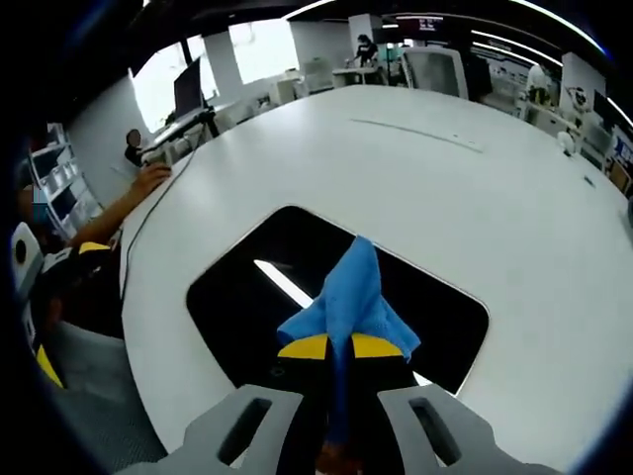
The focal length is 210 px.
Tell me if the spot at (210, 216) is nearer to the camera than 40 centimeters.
Yes
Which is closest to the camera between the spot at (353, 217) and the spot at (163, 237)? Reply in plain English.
Looking at the spot at (353, 217) and the spot at (163, 237), what sits nearer the lens is the spot at (353, 217).
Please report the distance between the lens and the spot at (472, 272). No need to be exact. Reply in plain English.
The scene depth at the spot at (472, 272) is 15 centimeters.
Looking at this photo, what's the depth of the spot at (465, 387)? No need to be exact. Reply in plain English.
The spot at (465, 387) sits 9 centimeters from the camera.
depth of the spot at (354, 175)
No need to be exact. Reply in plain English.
Along the camera's viewing axis, the spot at (354, 175) is 26 centimeters out.
